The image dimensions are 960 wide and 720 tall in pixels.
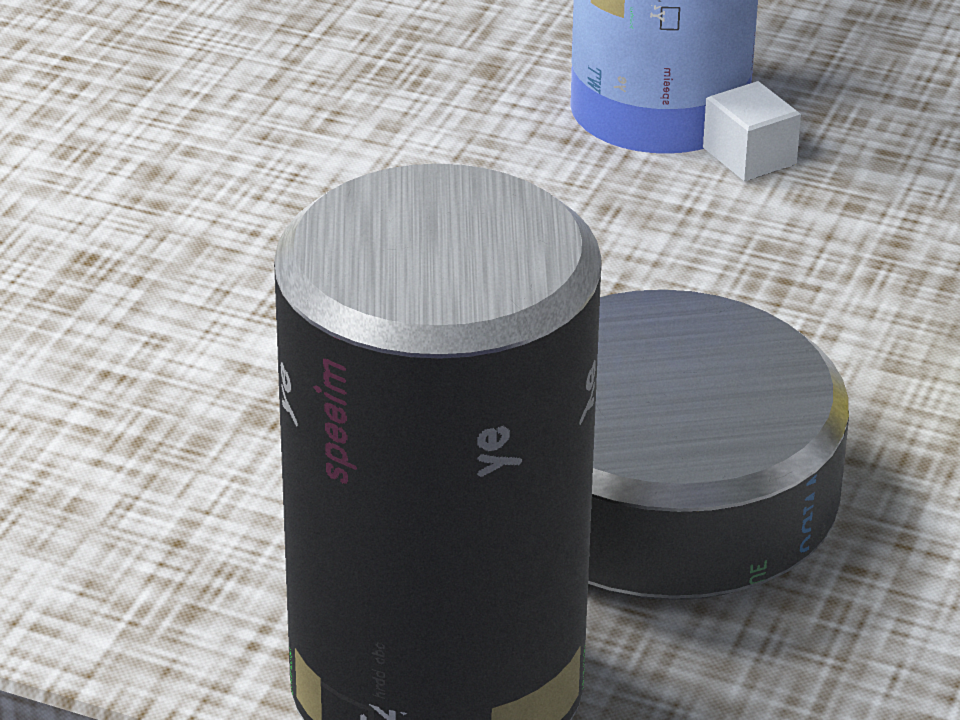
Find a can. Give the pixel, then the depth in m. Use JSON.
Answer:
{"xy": [437, 446], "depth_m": 0.582}

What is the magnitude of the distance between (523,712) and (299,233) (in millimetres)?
117

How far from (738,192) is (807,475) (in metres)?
0.169

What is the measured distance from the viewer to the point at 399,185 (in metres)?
0.609

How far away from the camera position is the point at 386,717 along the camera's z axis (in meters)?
0.627

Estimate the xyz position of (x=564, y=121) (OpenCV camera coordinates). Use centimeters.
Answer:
(2.5, -7.0, 86.2)

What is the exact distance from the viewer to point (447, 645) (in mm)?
613

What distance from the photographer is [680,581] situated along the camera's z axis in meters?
0.682

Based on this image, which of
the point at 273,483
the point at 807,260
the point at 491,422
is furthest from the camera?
the point at 807,260

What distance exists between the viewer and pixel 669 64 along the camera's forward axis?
2.724 feet

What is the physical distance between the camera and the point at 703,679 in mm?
669

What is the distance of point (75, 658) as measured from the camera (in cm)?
67.2

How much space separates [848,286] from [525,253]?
0.225 m

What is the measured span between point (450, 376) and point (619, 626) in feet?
0.431

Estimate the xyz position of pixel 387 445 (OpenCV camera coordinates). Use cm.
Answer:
(-1.8, 1.7, 58.3)

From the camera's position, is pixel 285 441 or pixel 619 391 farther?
pixel 619 391

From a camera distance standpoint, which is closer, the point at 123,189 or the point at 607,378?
the point at 607,378

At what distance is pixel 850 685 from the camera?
0.668m
